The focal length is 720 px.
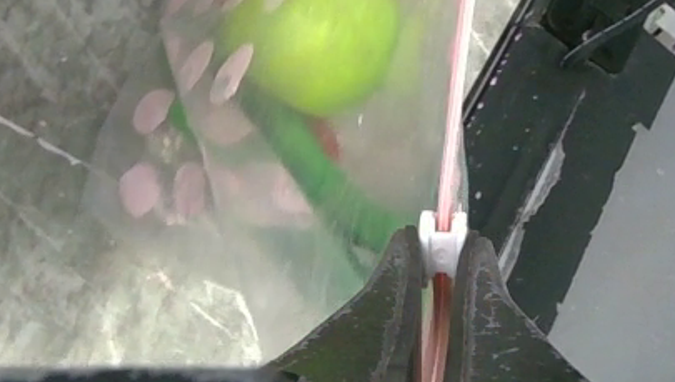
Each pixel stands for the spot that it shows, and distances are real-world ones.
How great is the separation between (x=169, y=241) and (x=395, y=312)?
0.34m

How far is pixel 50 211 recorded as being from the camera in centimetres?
41.1

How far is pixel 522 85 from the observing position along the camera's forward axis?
1.562ft

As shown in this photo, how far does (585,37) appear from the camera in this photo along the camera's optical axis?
18.75 inches

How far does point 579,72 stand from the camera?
0.49 meters

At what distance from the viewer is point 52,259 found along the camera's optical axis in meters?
0.41

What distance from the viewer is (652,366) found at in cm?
47.7

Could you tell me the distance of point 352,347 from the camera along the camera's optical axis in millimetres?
88

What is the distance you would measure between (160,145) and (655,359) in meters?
0.35

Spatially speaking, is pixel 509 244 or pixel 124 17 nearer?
pixel 124 17

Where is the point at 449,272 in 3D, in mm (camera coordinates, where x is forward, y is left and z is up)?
(122, -19, -14)

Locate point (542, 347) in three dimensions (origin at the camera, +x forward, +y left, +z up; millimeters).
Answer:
(85, -25, -19)

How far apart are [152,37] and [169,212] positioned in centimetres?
10.0

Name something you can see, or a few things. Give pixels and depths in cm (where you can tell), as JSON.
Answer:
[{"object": "fruit", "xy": [319, 27]}, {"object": "white slider", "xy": [442, 237], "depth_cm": 13.3}]

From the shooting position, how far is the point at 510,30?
18.97 inches

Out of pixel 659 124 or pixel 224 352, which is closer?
pixel 224 352

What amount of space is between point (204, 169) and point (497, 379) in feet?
1.20
